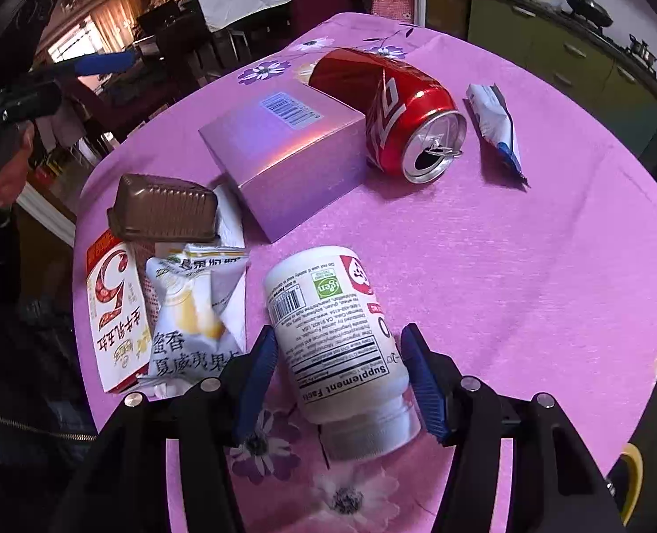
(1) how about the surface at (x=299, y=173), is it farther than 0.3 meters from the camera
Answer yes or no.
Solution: no
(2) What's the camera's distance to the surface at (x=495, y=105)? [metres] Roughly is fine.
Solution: 0.17
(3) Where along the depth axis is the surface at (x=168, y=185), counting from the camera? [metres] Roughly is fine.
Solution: 0.12
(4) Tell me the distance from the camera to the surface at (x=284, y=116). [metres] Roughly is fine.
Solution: 0.13
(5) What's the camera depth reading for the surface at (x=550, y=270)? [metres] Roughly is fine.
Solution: 0.13
